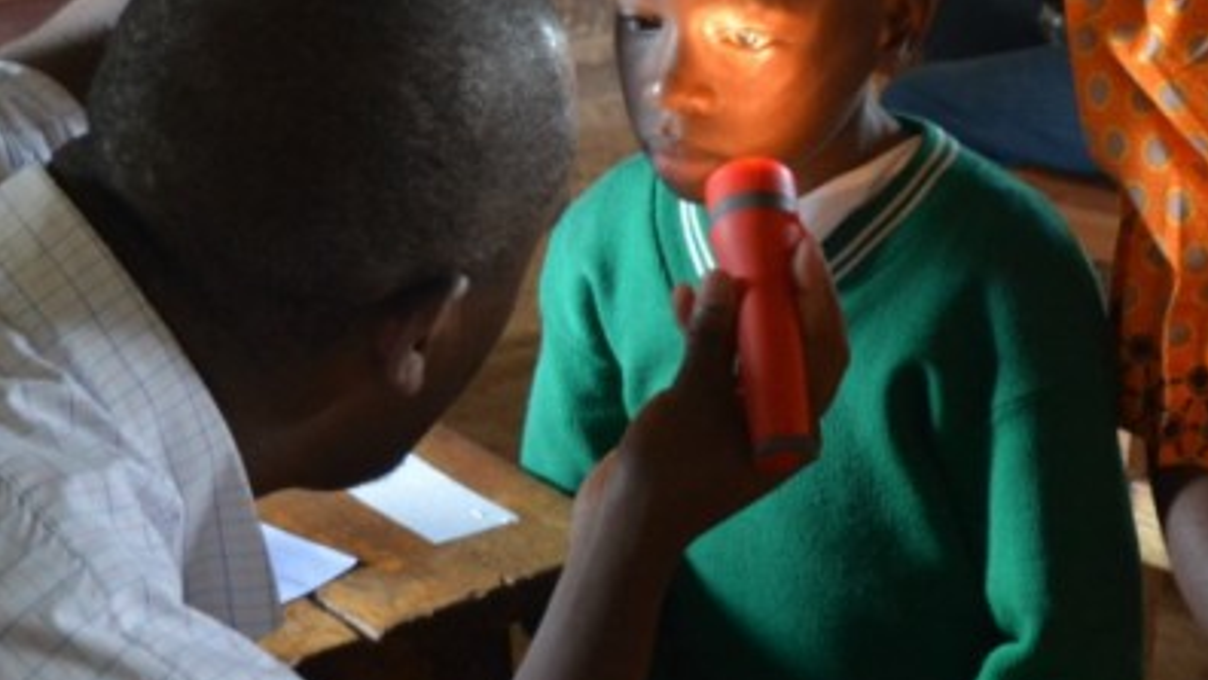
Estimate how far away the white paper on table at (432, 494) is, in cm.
219.3
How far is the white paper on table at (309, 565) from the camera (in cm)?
207.4
